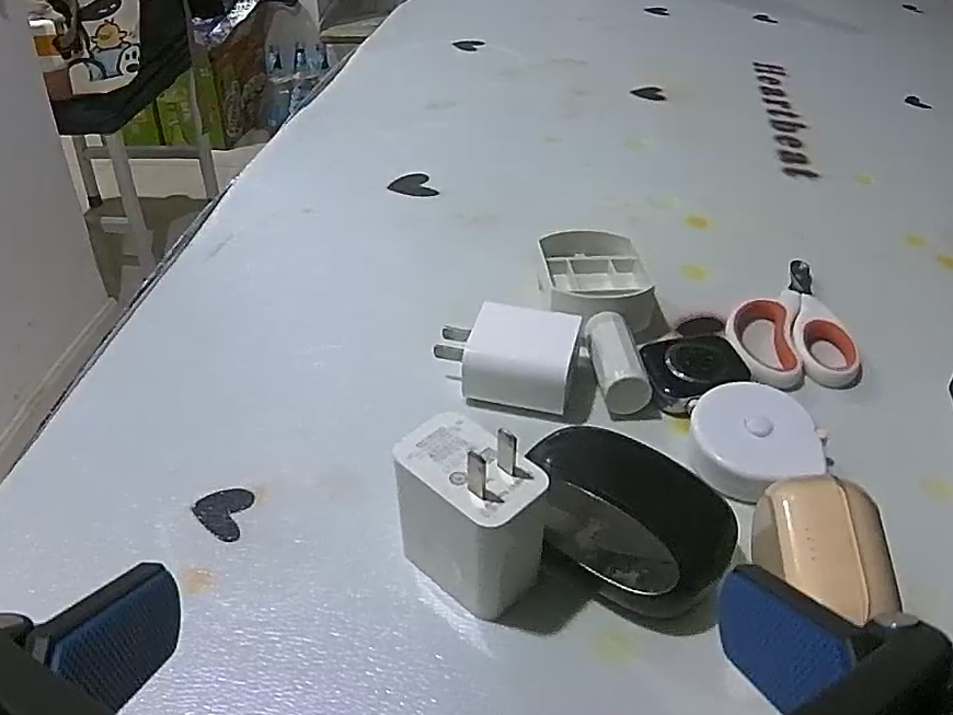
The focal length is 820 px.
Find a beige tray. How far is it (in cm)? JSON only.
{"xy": [595, 273], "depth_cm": 37.4}
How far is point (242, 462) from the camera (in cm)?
30.8
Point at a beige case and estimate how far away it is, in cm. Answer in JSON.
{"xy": [830, 546], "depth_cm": 21.9}
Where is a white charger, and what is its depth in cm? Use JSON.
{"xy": [469, 514], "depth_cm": 22.5}
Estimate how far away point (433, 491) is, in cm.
23.4
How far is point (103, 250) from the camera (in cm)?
161.6
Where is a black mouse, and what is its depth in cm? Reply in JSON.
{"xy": [633, 535], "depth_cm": 24.4}
